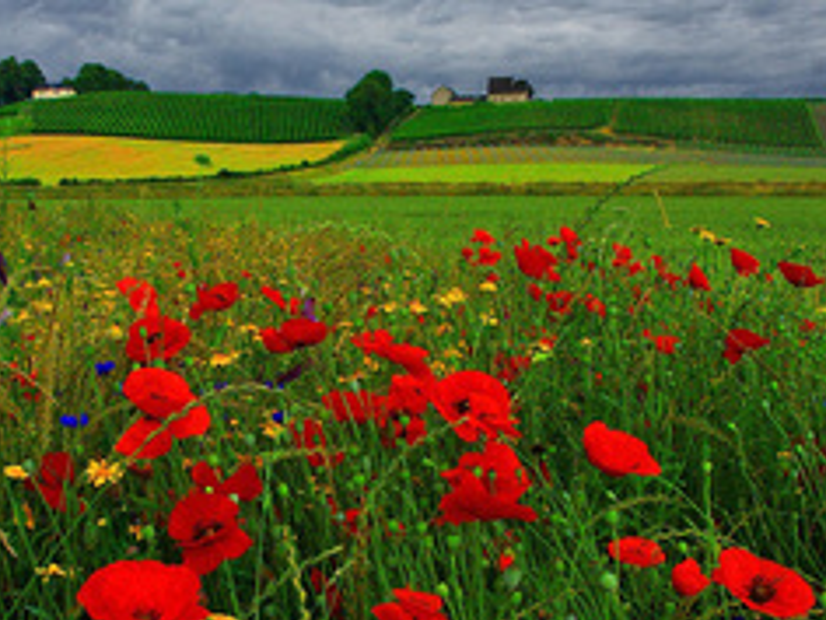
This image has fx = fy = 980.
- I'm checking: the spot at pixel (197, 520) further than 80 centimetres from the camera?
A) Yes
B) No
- B) No
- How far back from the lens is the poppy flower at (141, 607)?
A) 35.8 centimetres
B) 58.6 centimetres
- B) 58.6 centimetres
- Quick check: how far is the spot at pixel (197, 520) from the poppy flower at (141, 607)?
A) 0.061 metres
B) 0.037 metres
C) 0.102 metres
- A) 0.061 metres
